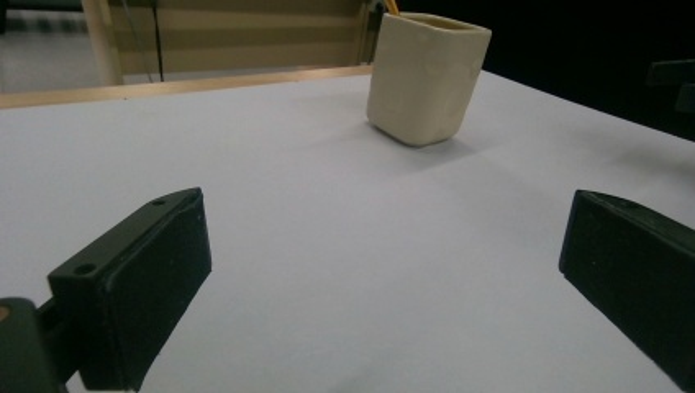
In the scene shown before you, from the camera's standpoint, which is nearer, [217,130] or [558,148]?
[217,130]

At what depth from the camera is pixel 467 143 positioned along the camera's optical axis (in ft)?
1.254

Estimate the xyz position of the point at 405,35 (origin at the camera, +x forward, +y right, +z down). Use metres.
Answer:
(0.307, 0.050, -0.140)

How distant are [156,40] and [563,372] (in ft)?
5.259

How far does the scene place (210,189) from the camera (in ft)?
0.815

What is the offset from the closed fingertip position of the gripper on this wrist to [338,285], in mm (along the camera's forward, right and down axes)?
(83, -15, 47)

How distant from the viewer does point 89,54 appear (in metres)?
2.462

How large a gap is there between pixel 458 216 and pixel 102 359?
23.9cm

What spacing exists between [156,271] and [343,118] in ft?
1.090

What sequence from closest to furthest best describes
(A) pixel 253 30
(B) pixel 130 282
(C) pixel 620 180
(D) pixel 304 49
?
1. (B) pixel 130 282
2. (C) pixel 620 180
3. (A) pixel 253 30
4. (D) pixel 304 49

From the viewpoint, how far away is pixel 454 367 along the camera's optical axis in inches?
6.53

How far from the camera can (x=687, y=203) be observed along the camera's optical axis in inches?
13.24

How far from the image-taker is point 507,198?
29.7cm

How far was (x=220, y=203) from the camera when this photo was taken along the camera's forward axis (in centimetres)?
23.7

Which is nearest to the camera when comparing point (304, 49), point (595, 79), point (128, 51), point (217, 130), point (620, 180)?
point (217, 130)

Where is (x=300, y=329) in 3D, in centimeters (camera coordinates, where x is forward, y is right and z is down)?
(16.9, -2.2, 6.4)

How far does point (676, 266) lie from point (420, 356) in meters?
0.125

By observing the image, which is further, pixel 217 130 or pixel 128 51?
pixel 128 51

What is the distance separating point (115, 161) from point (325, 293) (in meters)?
0.188

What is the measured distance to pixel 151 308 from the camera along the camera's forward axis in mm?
70

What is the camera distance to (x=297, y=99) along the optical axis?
416 millimetres

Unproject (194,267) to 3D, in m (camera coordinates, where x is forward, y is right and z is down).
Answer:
(0.087, -0.038, 0.017)

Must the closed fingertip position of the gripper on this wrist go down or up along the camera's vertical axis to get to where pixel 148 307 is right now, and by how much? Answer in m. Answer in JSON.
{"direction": "down", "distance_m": 0.020}

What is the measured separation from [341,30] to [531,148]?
1.673m

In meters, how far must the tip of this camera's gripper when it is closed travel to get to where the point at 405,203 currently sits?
0.161

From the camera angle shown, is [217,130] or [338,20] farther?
[338,20]

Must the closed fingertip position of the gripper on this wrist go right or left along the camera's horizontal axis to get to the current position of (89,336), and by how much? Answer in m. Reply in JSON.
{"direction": "left", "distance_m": 0.053}
